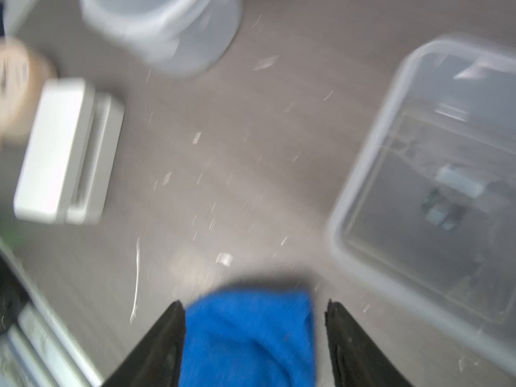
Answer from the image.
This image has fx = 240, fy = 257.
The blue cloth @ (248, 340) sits 131 mm from the gripper's fingertips.
